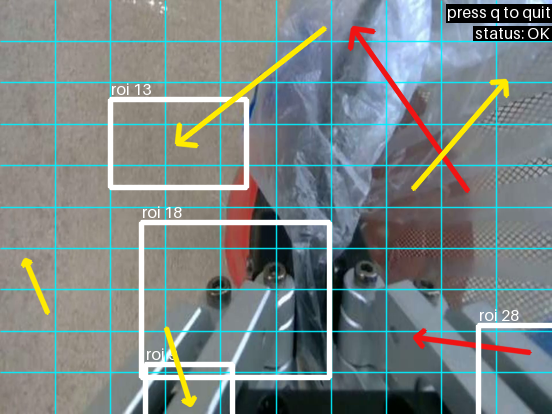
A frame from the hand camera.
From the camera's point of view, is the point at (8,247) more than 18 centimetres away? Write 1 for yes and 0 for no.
1
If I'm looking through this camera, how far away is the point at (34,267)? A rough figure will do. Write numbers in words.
thirty-six centimetres
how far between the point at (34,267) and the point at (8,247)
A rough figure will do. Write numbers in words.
three centimetres
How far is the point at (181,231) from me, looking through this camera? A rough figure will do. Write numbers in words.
forty-two centimetres
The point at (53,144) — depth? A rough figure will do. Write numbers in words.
thirty-seven centimetres
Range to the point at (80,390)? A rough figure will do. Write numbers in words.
thirty-seven centimetres
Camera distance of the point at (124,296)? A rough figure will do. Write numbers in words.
thirty-nine centimetres
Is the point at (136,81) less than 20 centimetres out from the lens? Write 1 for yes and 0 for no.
0
